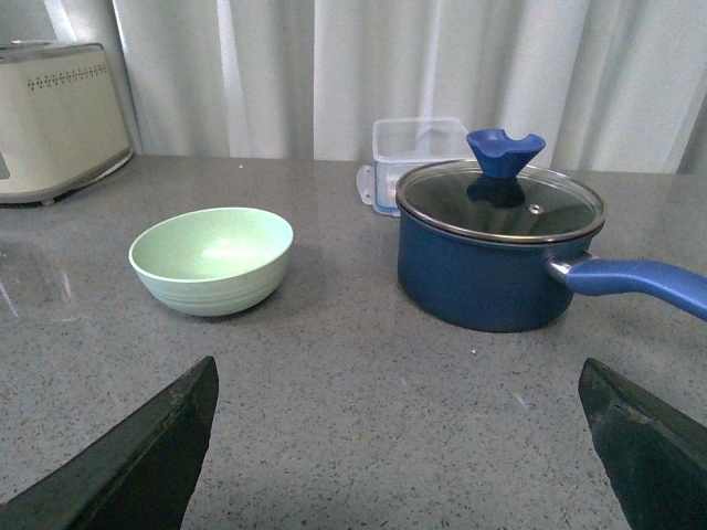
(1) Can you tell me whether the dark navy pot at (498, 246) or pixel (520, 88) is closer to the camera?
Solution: The dark navy pot at (498, 246)
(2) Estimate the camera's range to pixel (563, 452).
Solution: 25.7 cm
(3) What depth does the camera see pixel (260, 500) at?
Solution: 23.2 cm
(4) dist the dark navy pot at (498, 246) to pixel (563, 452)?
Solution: 13.4 cm
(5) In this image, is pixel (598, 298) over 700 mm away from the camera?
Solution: No
